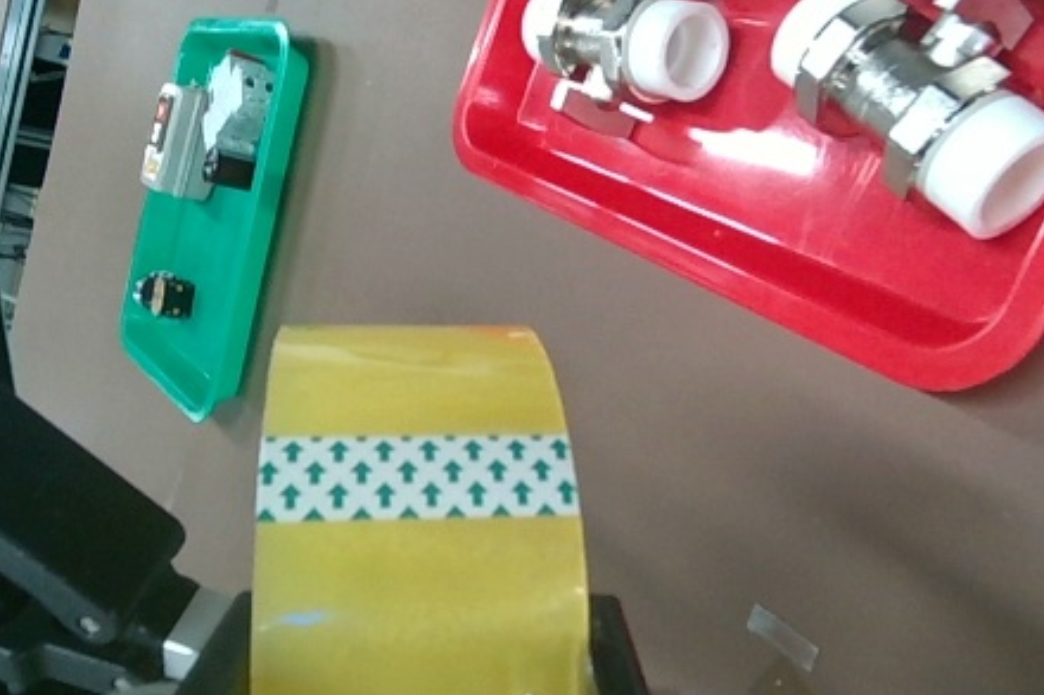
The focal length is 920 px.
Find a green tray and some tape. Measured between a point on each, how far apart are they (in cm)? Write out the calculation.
Green tray: pixel (212, 245), depth ≈ 83.2 cm
Tape: pixel (423, 584), depth ≈ 13.7 cm
Difference across the image ≈ 26.5 cm
Depth difference = 83.2 - 13.7 = 69.5 cm
Distance = √(difference across the image² + depth difference²) = √(26.5² + 69.5²) = 74.4 cm
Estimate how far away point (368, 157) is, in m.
0.642
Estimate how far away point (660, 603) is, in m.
0.401
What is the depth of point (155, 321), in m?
0.904
